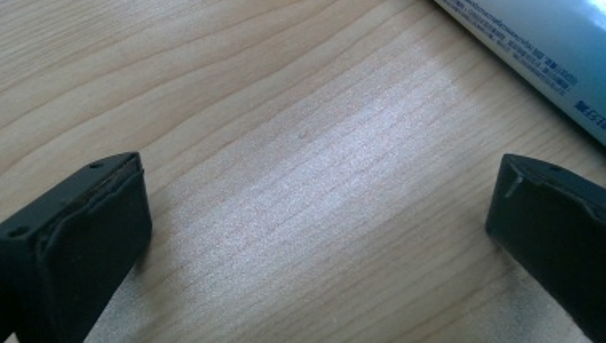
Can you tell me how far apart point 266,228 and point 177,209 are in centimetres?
2.7

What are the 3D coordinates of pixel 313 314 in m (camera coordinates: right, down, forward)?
(0.003, 0.038, 0.091)

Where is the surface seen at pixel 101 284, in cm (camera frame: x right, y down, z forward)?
(-4.0, 2.2, 6.8)

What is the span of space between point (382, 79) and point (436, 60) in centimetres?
2.2

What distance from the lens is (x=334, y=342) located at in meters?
0.09

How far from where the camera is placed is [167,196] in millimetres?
101

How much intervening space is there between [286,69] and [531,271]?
9.1 cm

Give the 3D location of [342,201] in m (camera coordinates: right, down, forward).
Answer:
(0.012, 0.009, 0.103)

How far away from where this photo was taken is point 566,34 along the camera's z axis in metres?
0.10

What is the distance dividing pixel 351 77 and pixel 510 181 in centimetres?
6.1

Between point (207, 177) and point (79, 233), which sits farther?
point (207, 177)

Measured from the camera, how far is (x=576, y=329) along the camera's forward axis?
93 mm

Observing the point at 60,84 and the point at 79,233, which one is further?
the point at 60,84

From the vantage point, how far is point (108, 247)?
2.72 inches

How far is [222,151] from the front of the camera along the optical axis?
10.7 cm

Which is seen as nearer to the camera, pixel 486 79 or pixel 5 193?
pixel 5 193

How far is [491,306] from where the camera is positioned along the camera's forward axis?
0.308 ft

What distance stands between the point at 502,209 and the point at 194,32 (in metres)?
0.11

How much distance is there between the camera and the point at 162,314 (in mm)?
90

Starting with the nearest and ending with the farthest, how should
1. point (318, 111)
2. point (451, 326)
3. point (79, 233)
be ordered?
1. point (79, 233)
2. point (451, 326)
3. point (318, 111)

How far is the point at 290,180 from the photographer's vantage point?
0.344 feet

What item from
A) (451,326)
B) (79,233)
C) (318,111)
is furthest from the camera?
(318,111)

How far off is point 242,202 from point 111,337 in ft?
0.16
